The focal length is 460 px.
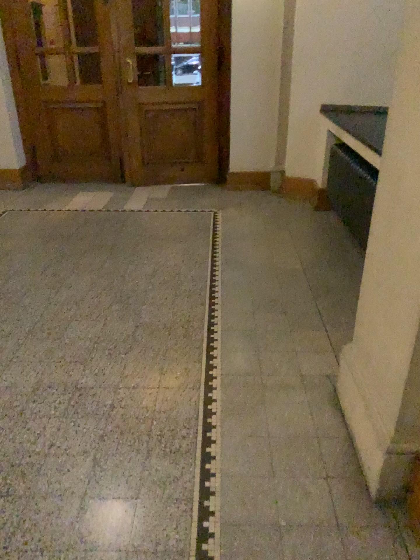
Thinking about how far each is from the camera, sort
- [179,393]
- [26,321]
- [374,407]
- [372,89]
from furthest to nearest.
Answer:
[372,89] > [26,321] > [179,393] > [374,407]

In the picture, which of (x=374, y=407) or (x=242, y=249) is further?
(x=242, y=249)

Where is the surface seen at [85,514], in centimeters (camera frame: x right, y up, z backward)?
(-43, -84, -162)

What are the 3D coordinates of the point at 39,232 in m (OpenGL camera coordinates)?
(-1.52, 0.38, -4.15)

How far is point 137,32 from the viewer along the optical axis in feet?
15.7

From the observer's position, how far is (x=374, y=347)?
168cm

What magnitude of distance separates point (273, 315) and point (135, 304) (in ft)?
2.88

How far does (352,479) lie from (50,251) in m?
2.87

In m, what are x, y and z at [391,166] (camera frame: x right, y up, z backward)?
(0.62, 0.37, -1.58)

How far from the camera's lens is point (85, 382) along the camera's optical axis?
7.43 ft

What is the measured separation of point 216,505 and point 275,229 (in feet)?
9.18

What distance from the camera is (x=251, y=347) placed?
2.52m

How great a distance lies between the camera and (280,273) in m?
3.33

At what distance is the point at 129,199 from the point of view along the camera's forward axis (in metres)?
4.97

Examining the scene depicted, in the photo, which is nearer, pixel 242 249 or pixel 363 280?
pixel 363 280

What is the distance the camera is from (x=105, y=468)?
1.80 metres

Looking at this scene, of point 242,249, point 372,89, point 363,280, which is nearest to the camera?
point 363,280

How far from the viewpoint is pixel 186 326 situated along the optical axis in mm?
2727

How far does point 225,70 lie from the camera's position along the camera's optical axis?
4910 mm

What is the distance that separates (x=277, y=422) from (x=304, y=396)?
0.22 m

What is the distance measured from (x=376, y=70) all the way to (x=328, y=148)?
90cm

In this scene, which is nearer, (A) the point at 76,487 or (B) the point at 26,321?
(A) the point at 76,487

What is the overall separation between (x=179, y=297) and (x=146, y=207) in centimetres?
192
